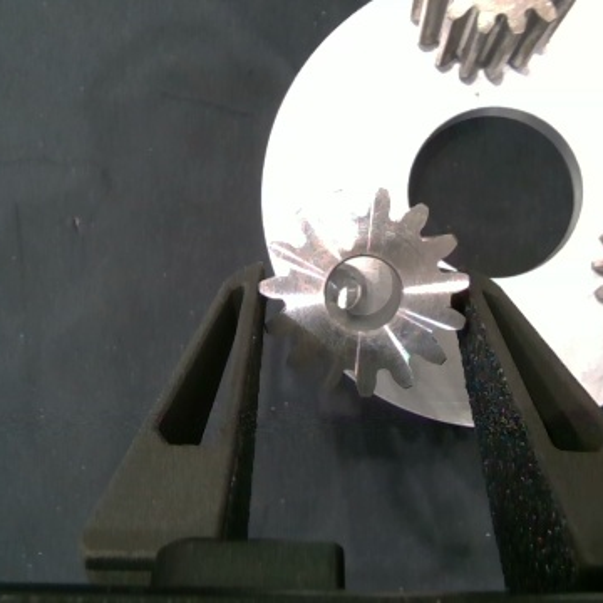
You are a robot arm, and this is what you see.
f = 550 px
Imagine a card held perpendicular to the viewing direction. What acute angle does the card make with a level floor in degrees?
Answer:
6
